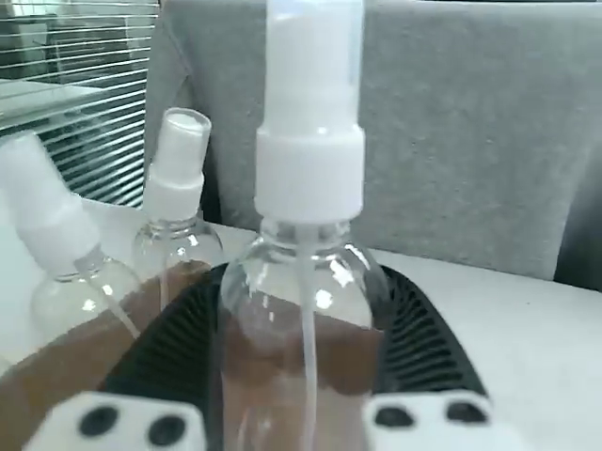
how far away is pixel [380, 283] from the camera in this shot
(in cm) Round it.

12 cm

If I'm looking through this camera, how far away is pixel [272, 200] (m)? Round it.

0.10 m

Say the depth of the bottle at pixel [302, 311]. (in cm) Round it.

11 cm

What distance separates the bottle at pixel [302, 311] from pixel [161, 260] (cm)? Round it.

12 cm

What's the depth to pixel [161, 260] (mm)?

209 mm

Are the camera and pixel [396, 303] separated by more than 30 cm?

no

